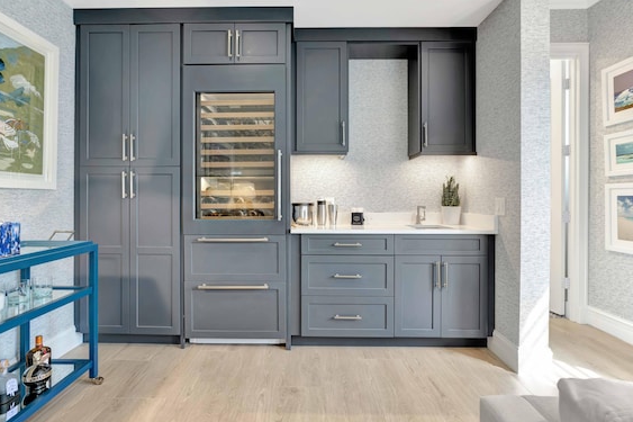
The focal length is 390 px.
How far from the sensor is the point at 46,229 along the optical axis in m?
2.63

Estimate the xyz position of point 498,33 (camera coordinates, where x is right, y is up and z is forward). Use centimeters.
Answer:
(133, 130, 289)

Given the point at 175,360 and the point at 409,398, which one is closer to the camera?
the point at 409,398

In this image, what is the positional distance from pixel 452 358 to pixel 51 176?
10.2 ft

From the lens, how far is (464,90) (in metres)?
3.27

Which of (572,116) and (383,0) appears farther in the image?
(572,116)

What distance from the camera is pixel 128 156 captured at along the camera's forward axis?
2.93 metres

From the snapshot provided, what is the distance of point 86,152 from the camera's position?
292 centimetres

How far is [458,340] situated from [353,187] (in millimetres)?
1519

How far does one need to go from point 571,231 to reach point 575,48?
5.39 ft

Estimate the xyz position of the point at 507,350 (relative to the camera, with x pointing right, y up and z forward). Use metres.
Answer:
(1.32, -0.96, 2.78)

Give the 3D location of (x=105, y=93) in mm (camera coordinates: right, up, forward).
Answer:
(-1628, 901, 2926)

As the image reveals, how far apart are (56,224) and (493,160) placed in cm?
324

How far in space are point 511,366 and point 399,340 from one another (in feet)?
2.50

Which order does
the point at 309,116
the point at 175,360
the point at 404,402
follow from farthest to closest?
the point at 309,116 → the point at 175,360 → the point at 404,402

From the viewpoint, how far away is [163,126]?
2.93m

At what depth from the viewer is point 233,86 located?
9.69 ft

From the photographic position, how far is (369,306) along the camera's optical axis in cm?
302

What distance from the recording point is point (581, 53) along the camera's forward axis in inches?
141

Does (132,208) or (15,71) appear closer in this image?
(15,71)

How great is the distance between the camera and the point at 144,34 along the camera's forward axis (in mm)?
2912

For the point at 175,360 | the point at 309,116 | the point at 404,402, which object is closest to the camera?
the point at 404,402

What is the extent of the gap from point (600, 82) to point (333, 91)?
2.30 meters
